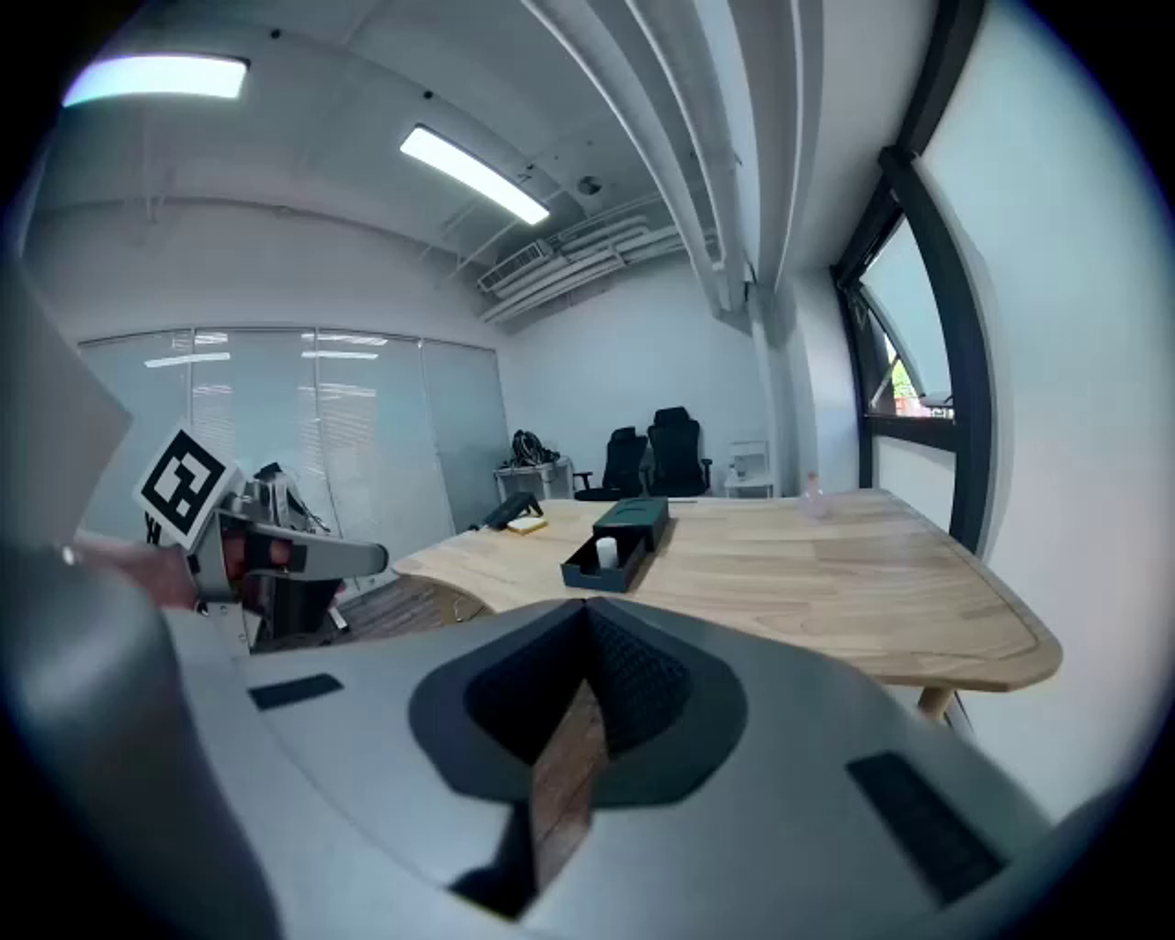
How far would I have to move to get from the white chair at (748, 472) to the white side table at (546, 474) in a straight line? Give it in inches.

Approximately 81.7 in.

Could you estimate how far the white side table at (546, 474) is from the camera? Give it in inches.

Approximately 120.2 in.

